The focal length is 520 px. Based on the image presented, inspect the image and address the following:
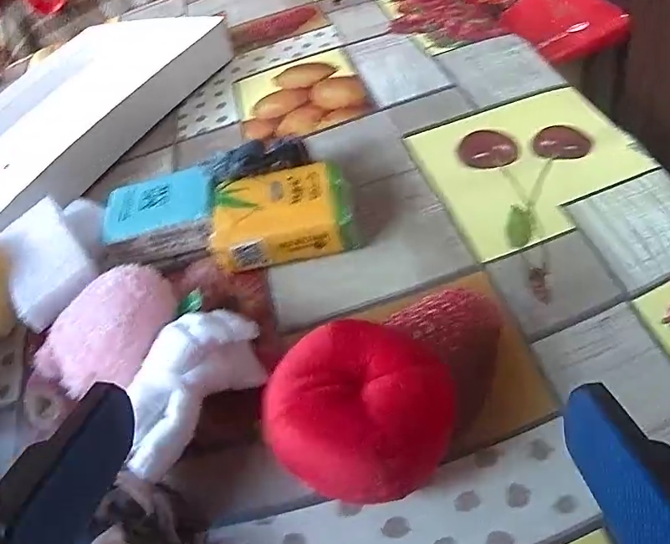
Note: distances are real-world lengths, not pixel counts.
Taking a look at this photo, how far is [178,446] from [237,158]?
150 millimetres

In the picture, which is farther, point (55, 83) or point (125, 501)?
point (55, 83)

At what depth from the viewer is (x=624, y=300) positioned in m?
0.205

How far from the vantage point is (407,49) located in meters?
0.386

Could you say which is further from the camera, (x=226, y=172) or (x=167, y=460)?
(x=226, y=172)

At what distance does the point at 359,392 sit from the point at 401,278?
0.299ft

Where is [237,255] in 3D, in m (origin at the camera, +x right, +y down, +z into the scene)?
(-0.049, -0.008, 0.255)

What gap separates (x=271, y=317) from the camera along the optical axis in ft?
0.811

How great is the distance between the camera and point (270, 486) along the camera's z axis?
193 mm

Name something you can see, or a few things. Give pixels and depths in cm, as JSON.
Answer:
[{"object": "worktop", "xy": [523, 507], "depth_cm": 16.5}, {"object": "white cloth", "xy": [196, 365], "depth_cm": 19.7}, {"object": "red plush", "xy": [360, 411], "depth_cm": 15.8}]

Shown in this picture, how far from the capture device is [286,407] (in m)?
0.164

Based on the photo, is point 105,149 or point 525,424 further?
point 105,149

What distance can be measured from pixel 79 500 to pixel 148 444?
10.5 cm

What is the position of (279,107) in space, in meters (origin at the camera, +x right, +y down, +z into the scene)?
(-0.042, -0.123, 0.374)

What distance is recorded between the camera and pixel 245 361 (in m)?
0.215

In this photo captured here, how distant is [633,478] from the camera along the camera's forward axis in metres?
0.074

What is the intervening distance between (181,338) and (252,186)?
103mm

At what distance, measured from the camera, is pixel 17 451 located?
22.4 centimetres
